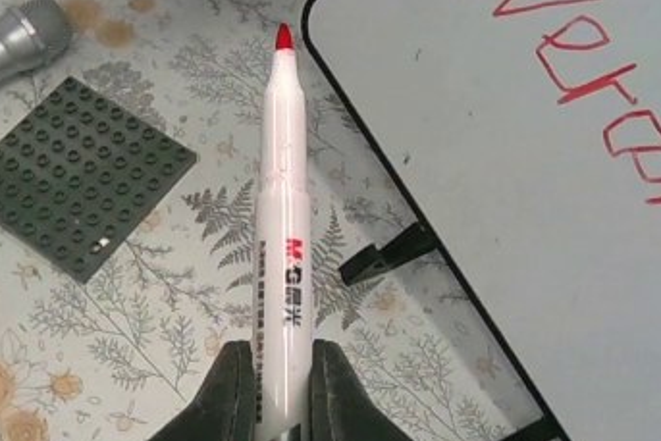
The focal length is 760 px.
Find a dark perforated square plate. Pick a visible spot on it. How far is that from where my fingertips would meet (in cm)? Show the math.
Where the fingertips would meet: pixel (288, 360), depth ≈ 14.9 cm
Dark perforated square plate: pixel (74, 178), depth ≈ 55.6 cm
Forward = object depth − fingertip depth = 55.6 − 14.9 = 40.7 cm
Right of the fingertips ≈ -16.1 cm
Down from the fingertips ≈ -8.1 cm
Distance = √(forward² + right² + down²) = √(40.7² + (-16.1)² + (-8.1)²) = 44.5 cm
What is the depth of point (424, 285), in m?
0.54
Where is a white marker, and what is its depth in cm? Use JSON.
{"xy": [284, 210], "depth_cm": 13.0}
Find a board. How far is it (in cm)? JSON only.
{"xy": [617, 51], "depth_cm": 37.3}
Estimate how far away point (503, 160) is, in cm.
42.5
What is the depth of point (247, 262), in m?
0.54
